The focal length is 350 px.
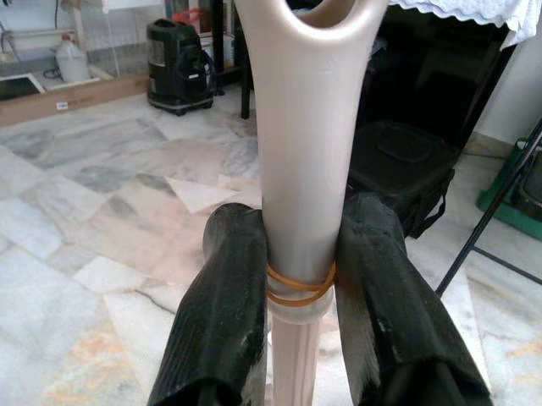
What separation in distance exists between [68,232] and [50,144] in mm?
570

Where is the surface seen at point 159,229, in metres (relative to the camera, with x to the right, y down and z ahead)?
(-0.367, 0.090, 1.104)

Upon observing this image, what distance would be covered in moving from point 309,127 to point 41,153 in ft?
5.298

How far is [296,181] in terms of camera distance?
75mm

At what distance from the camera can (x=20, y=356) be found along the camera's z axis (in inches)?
30.67

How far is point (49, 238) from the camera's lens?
3.401ft

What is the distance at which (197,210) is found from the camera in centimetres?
119.0

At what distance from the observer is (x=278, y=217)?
8.3 centimetres

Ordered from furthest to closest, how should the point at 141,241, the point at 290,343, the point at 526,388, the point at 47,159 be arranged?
1. the point at 47,159
2. the point at 141,241
3. the point at 526,388
4. the point at 290,343

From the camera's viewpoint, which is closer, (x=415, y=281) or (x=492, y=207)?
(x=415, y=281)

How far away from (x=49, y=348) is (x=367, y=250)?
960mm

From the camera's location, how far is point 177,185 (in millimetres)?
1284

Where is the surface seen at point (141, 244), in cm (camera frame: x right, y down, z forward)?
(-40.4, 13.0, 105.1)

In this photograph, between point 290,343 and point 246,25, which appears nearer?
point 246,25

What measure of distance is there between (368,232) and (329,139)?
25 mm

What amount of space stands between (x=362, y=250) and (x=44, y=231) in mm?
1227

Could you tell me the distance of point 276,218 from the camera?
3.27 inches

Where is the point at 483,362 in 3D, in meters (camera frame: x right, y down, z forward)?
(0.517, 0.399, 0.851)

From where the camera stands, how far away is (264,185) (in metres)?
0.083

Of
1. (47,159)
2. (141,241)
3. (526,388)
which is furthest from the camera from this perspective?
(47,159)

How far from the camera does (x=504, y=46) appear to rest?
103.8 centimetres

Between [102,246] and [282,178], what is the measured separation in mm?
1095

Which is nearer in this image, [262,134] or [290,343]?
[262,134]
